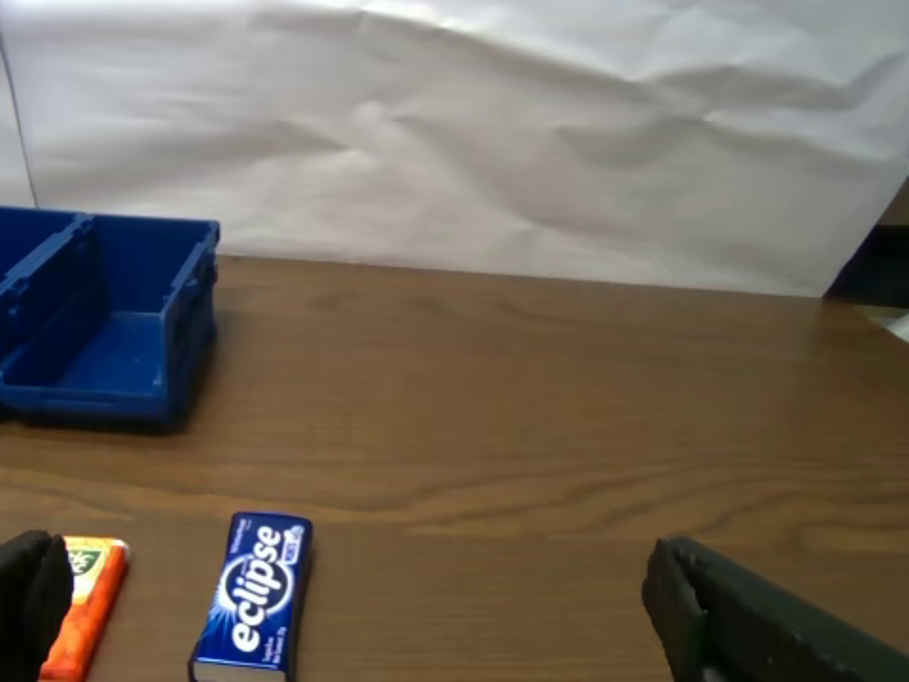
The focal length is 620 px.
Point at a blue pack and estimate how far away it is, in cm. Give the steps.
Position in the image: (247, 641)
Edge pixels: (215, 594), (301, 607)
Apparent span = √((301 - 215)² + (607 - 594)²) = 87 px
Real span ≈ 3.5 cm
Depth = focal length · real span / apparent span = 620 · 3.5 / 87 = 24.9 cm
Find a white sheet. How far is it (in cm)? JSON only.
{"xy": [639, 141], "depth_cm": 55.5}
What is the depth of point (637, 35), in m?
0.512
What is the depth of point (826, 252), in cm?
61.3
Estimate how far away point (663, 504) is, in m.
0.354
